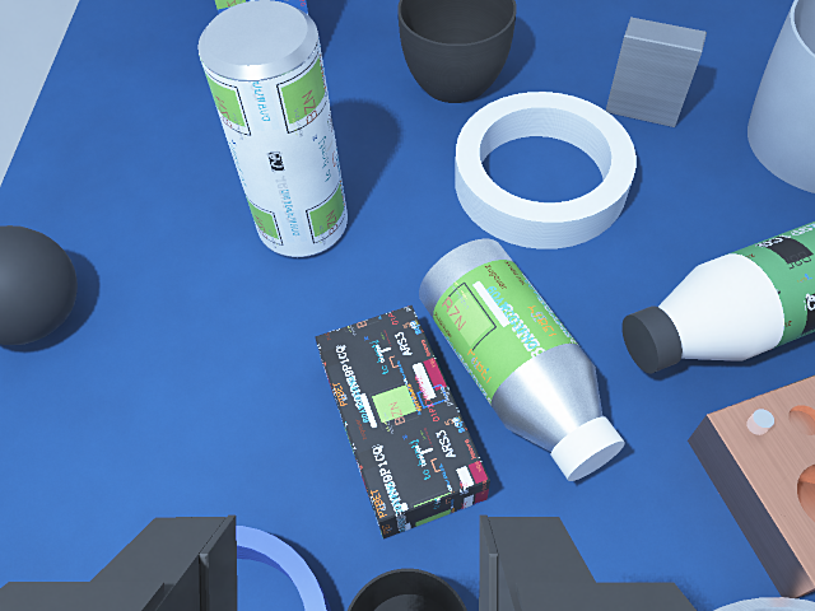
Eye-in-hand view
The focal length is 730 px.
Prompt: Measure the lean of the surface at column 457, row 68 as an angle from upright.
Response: Around 4°

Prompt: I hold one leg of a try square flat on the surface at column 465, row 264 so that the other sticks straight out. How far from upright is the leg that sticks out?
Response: Around 10°

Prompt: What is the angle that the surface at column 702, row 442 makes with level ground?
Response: Around 90°

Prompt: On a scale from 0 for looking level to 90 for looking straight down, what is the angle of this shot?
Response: Around 57°

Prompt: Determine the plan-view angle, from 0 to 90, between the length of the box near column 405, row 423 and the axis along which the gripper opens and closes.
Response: Around 70°

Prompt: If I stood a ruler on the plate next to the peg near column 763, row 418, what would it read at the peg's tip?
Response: Around 0.3 inches

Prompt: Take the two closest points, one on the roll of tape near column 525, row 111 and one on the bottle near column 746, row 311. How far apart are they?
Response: Around 2.3 inches

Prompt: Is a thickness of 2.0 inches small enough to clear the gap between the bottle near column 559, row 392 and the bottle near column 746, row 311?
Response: No

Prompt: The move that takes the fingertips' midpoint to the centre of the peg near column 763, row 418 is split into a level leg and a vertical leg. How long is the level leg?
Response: Around 7.3 inches

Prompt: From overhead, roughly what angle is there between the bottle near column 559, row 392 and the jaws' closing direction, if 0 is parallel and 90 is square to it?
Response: Around 61°

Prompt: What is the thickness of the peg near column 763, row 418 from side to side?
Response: Around 0.3 inches

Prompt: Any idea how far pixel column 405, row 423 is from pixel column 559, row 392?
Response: Around 2.8 inches

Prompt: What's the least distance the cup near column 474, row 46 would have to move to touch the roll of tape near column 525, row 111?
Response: Around 0.8 inches

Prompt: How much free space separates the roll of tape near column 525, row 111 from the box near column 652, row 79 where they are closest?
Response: Around 0.9 inches

